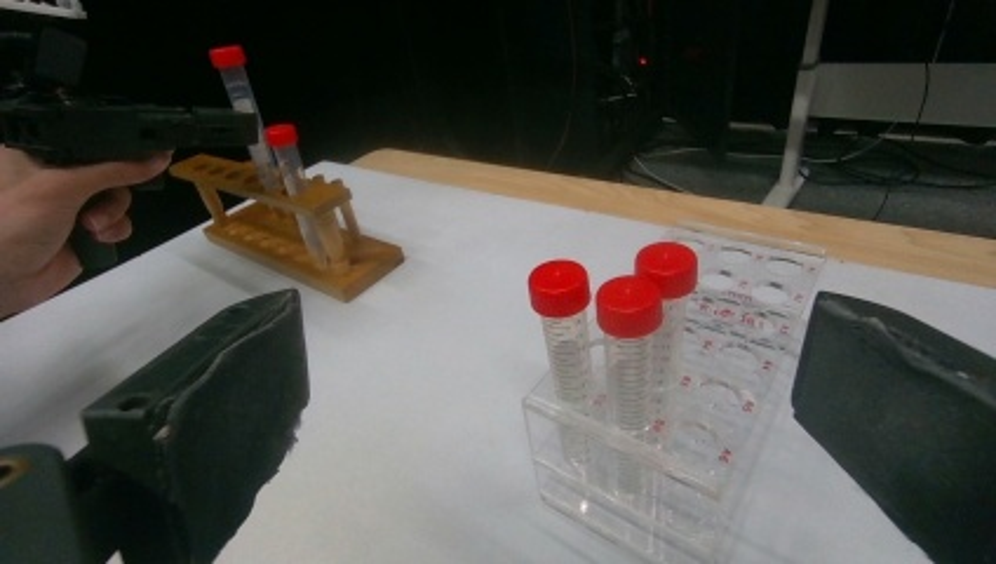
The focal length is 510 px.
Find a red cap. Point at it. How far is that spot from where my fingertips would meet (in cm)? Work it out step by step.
Where the fingertips would meet: pixel (537, 311), depth ≈ 11.2 cm
Red cap: pixel (557, 278), depth ≈ 17.3 cm
Ahead = object depth - fingertip depth = 17.3 - 11.2 = 6.1 cm
Right of the fingertips ≈ 1.2 cm
Down from the fingertips ≈ -0.7 cm
Total distance = sqrt(ahead^2 + right^2 + down^2) = sqrt(6.1^2 + 1.2^2 + (-0.7)^2) = 6.3 cm
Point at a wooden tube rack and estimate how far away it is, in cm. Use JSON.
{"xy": [257, 231], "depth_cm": 50.8}
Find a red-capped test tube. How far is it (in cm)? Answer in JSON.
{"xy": [226, 62], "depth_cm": 36.2}
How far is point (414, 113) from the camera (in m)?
1.663
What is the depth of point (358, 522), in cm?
25.1
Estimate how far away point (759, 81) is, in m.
1.913
